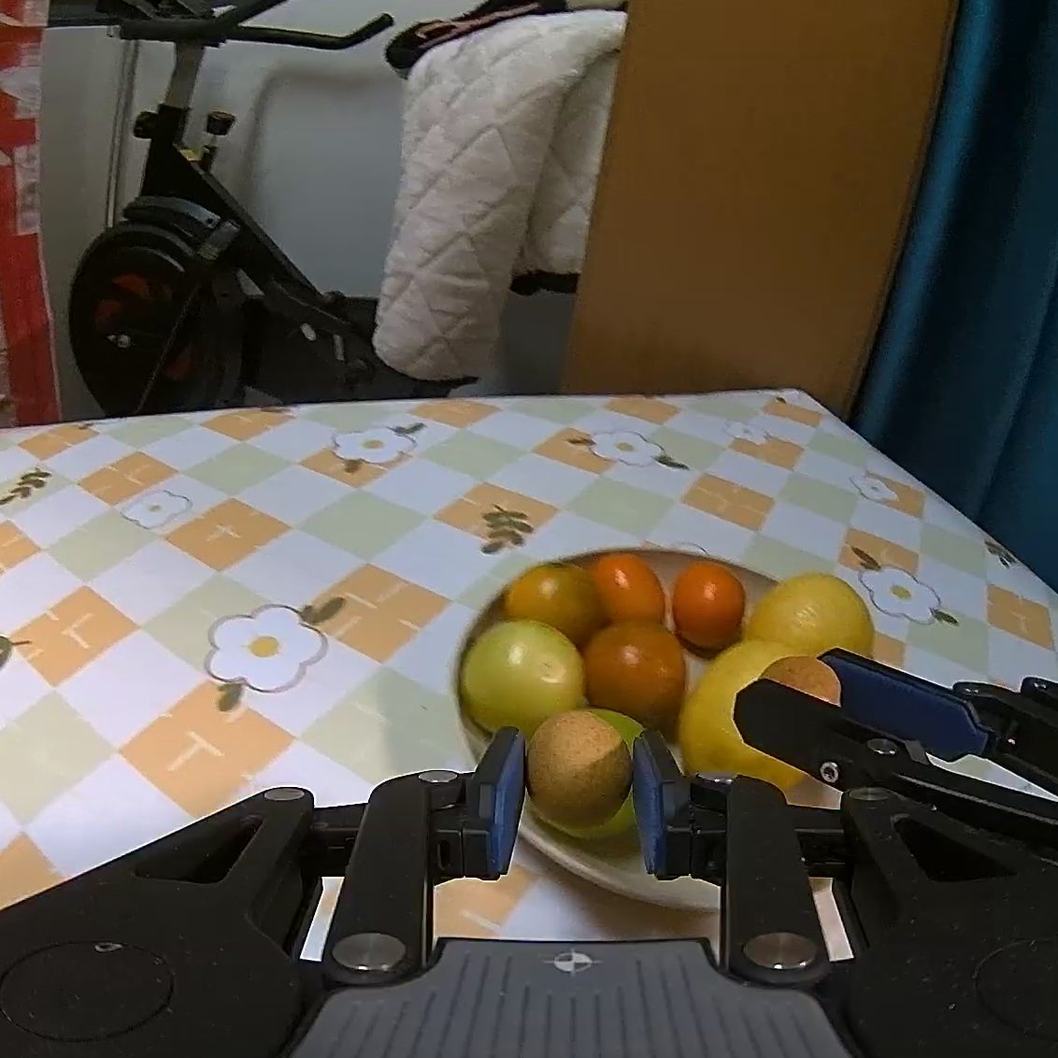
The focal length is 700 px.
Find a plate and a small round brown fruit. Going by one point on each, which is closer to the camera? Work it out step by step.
Plate: at (608, 862), depth ≈ 22.9 cm
Small round brown fruit: at (578, 756), depth ≈ 14.3 cm
Compare the depths: 14.3 < 22.9
Closer: small round brown fruit
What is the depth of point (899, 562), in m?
0.437
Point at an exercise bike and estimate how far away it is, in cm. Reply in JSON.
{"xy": [188, 300], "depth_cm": 101.4}
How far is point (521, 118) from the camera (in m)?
0.679
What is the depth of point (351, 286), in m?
1.283
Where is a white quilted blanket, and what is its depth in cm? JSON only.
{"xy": [505, 110], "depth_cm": 67.4}
